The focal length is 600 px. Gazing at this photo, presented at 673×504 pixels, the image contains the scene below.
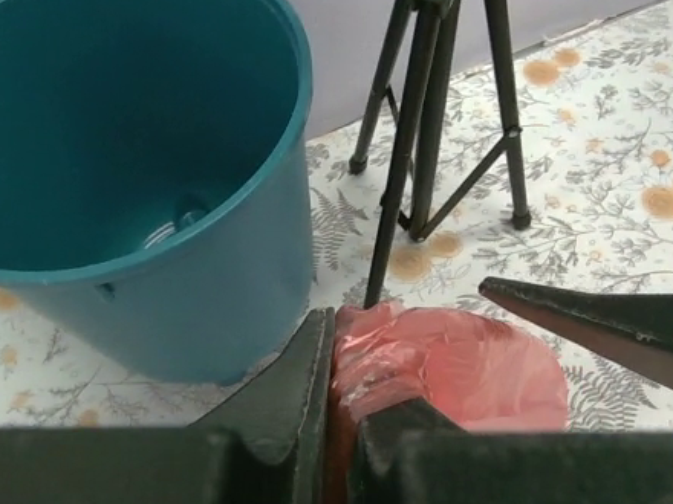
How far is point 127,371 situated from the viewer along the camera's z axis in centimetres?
53.8

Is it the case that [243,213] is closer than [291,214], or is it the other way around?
[243,213]

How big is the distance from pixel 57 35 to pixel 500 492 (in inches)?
18.19

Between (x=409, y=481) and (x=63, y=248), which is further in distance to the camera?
(x=63, y=248)

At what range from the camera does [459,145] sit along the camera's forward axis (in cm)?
63.8

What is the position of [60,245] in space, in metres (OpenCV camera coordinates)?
(-0.220, -0.005, 0.478)

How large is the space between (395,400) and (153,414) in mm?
475

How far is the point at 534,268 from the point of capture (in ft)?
1.848

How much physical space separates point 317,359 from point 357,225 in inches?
19.57

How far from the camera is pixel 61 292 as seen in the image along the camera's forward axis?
29.4cm

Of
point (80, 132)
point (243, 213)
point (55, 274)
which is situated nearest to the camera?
point (55, 274)

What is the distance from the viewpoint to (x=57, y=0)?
399 mm

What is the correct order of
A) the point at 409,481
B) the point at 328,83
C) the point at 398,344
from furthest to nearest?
the point at 328,83, the point at 398,344, the point at 409,481

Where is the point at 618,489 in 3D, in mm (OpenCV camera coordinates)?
(15, 13, 31)

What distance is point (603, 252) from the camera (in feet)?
1.858

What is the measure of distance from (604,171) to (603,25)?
0.221 m

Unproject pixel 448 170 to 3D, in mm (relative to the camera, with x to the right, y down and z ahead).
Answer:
(117, -85, 623)

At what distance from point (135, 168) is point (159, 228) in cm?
6.7

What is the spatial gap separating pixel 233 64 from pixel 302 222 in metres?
0.124

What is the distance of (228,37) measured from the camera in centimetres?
41.4

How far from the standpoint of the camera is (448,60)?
373mm

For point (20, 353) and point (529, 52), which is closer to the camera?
point (20, 353)

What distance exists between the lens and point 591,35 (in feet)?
2.314
